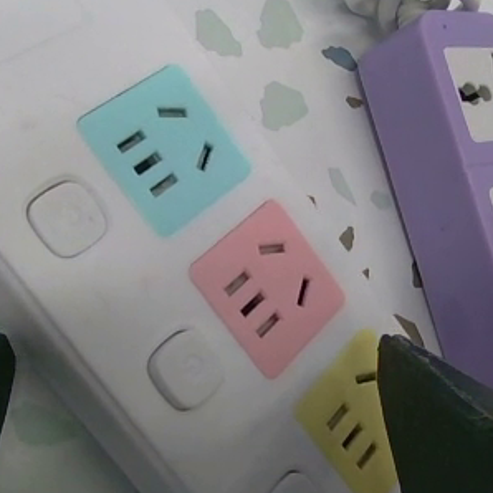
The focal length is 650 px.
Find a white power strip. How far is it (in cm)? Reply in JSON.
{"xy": [27, 91], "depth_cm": 13.8}
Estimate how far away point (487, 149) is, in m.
0.212
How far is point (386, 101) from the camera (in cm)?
22.7
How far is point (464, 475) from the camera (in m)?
0.094
